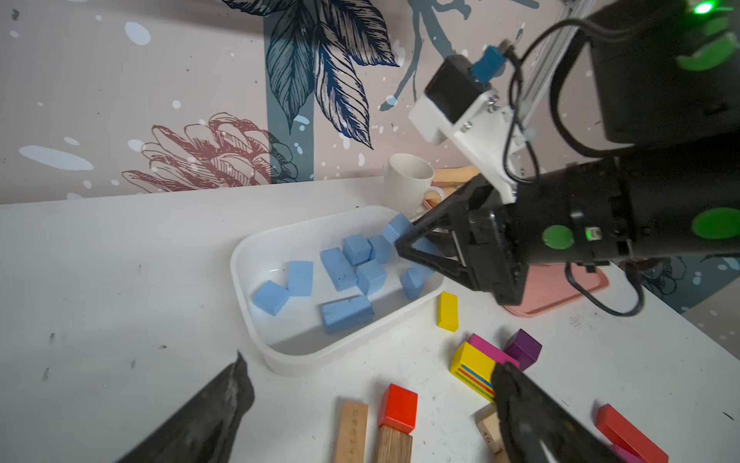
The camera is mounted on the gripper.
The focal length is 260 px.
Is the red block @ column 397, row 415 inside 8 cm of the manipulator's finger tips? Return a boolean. False
